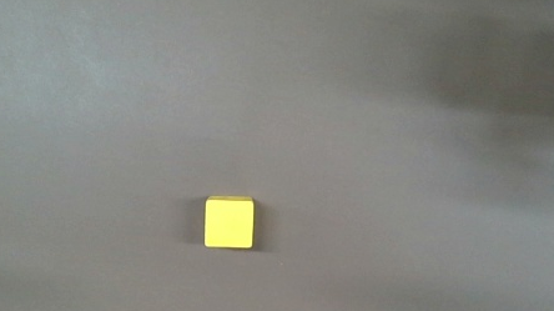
**Question:** Is the small bright yellow cube located at (228, 215) small enough across to fit a 100 mm opening? Yes or no?
**Answer:** Yes

**Question:** If I'm looking through this camera, how far away is the small bright yellow cube located at (228, 215)? (Unit: mm) Tell me briefly.
**Answer:** Roughly 496 mm from the viewpoint.

